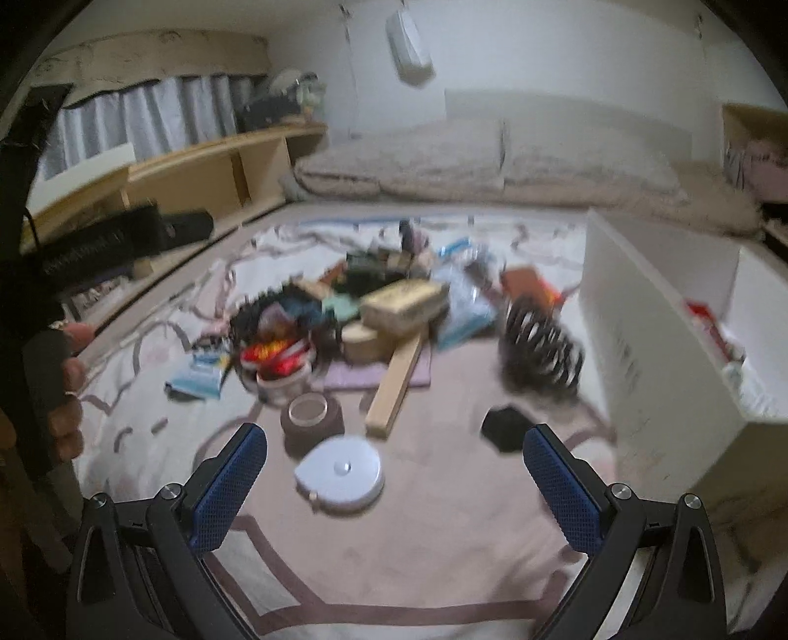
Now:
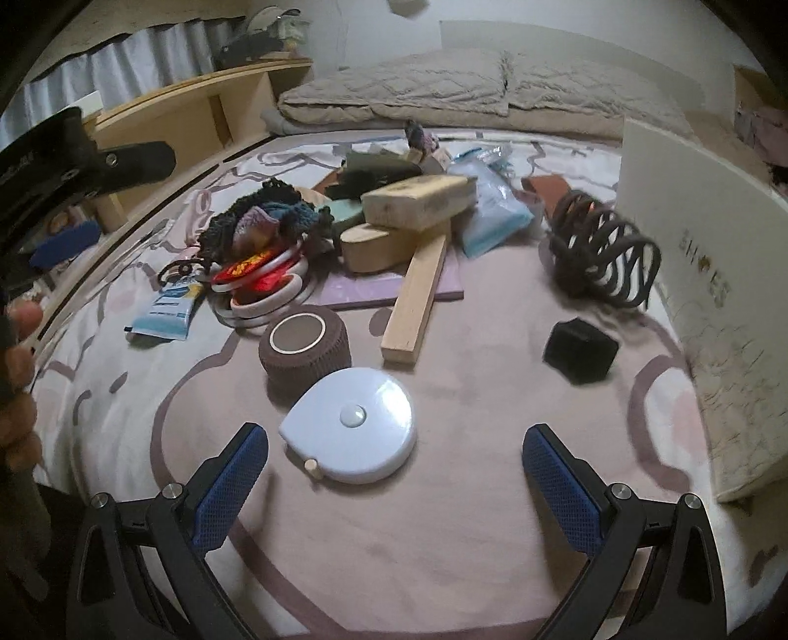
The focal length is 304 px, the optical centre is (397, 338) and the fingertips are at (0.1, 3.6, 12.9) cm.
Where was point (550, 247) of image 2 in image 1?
[505, 343]
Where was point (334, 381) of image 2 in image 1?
[331, 443]
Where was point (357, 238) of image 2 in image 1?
[354, 338]
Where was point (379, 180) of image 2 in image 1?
[376, 280]
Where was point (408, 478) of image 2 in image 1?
[376, 510]
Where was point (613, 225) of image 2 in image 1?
[543, 333]
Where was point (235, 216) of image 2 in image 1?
[259, 307]
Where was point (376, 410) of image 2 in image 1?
[358, 464]
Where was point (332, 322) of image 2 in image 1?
[332, 404]
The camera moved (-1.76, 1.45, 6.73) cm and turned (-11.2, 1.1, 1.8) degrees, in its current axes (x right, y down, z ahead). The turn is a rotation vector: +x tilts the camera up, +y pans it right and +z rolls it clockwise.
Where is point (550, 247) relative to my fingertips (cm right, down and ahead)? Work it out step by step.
In image 1: (505, 343)
Lens distortion: too large to triangulate
Estimated depth ≈ 17.4 cm
Right of the camera ≈ 10.0 cm
Down from the camera ≈ -5.9 cm
Offset = (right, down, depth) − fingertips = (10.0, -5.9, 17.4) − (0.1, 3.6, 12.9) = (9.9, -9.5, 4.5) cm
Would closing now pinch that exact spot? no
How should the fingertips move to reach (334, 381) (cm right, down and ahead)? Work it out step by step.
In image 1: (331, 443)
Lens distortion: small
With the camera's turn undone = (331, 443) rotated by (11.2, -1.1, -1.8) degrees = (330, 382)
Disparity in x = 330 − 334 = -4 px, too small to triangulate
Estimated depth ≈ 13.1 cm
Right of the camera = (x − centre x) × depth / focal length = (334 − 397) × 13.1 / 304 = -2.7 cm
Down from the camera = (y − centre y) × depth / focal length = (381 − 338) × 13.1 / 304 = 1.9 cm
Offset = (right, down, depth) − fingertips = (-2.7, 1.9, 13.1) − (0.1, 3.6, 12.9) = (-2.8, -1.7, 0.2) cm
Would closing now pinch that exact spot? maybe
